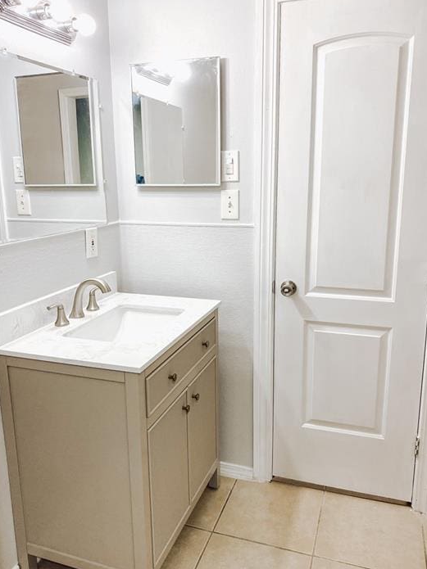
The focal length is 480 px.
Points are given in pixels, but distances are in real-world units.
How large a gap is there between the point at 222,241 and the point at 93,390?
0.92 m

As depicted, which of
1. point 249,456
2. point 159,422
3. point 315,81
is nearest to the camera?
point 159,422

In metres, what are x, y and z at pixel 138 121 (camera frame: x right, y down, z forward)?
(-0.33, -0.71, 2.09)

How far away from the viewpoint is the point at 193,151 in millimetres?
2035

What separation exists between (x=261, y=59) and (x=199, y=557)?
193 cm

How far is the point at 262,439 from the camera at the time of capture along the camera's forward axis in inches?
87.8

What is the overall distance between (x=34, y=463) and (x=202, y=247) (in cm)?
109

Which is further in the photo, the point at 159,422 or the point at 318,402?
the point at 318,402

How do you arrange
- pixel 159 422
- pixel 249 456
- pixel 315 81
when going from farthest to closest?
pixel 249 456, pixel 315 81, pixel 159 422

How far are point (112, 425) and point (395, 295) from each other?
3.93 ft

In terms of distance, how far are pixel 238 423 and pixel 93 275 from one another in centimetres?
96

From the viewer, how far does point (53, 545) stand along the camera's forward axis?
5.42 ft

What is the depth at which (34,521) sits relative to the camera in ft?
5.45

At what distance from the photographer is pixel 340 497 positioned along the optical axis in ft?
7.10

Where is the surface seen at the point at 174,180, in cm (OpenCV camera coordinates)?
(-17, -45, 210)

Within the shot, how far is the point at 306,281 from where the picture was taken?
2.04 m

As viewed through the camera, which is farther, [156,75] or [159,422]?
[156,75]

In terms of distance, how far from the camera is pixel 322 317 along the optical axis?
6.73 feet

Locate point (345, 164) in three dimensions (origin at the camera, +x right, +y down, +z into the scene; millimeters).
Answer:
(517, -469, 1894)

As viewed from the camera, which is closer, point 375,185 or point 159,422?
point 159,422

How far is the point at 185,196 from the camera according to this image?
212cm

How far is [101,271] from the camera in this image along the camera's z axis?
6.95ft

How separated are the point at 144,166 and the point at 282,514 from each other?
1618mm
